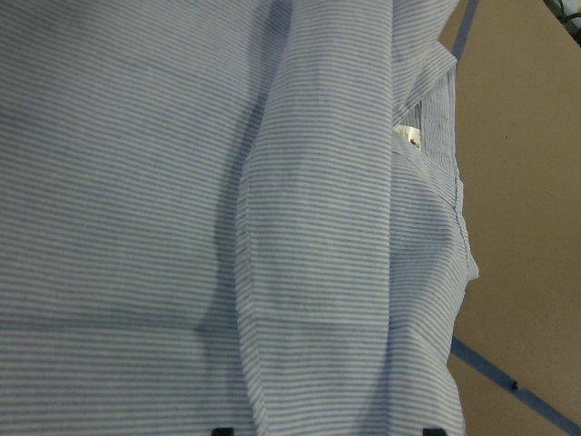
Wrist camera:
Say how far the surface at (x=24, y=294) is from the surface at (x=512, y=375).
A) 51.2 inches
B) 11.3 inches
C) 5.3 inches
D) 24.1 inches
B) 11.3 inches

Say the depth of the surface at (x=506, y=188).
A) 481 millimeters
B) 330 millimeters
B) 330 millimeters

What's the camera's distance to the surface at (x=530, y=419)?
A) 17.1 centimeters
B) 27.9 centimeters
B) 27.9 centimeters

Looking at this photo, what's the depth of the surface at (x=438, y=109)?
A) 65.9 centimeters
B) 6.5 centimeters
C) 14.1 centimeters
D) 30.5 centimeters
D) 30.5 centimeters

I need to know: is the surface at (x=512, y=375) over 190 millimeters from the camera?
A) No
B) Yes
B) Yes

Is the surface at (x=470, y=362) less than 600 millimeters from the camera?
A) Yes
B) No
A) Yes

